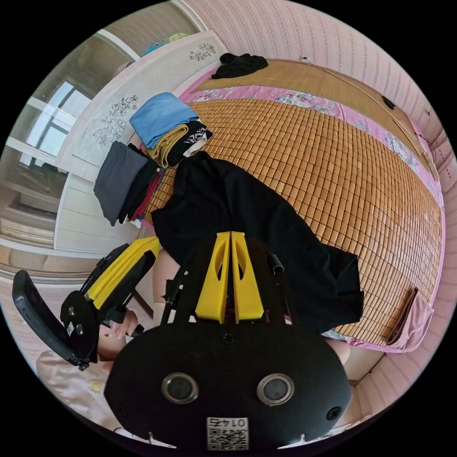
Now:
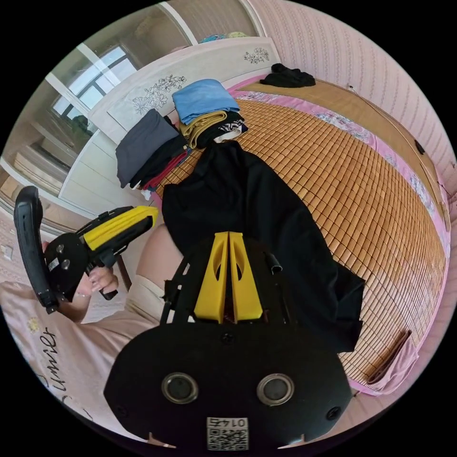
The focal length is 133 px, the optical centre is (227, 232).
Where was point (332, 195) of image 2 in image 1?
[309, 181]
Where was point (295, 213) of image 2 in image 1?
[278, 210]
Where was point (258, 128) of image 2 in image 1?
[222, 130]
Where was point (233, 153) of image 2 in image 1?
[205, 165]
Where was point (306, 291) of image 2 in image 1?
[303, 277]
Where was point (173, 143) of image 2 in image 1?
[146, 170]
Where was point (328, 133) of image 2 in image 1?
[291, 115]
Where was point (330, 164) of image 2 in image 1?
[300, 150]
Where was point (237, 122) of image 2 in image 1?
[200, 131]
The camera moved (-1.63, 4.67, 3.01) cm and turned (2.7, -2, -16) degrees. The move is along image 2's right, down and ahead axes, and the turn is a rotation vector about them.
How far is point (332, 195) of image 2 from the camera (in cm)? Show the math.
Same point in image 1: (309, 181)
Lens distortion: too large to triangulate
Estimated depth ~ 32.3 cm
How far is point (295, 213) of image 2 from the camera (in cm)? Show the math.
Same point in image 1: (278, 210)
Lens distortion: too large to triangulate
Estimated depth ~ 31.4 cm
